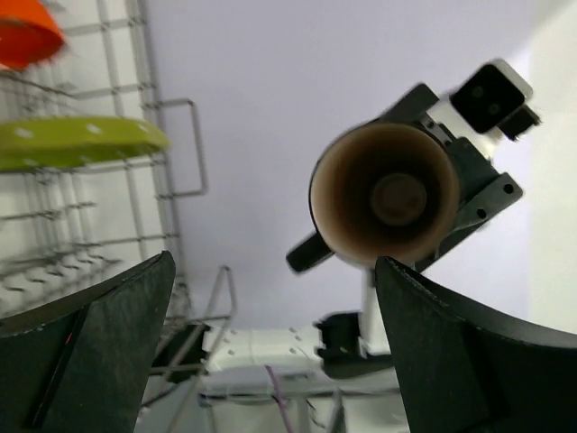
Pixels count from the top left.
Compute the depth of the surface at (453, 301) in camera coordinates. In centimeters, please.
9.2
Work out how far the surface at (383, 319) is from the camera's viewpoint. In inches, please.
5.3
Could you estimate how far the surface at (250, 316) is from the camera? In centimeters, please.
90.6
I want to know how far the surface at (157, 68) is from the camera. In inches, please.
32.8
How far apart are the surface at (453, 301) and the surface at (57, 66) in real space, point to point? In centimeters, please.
59.1
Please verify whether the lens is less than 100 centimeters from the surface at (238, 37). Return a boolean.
true
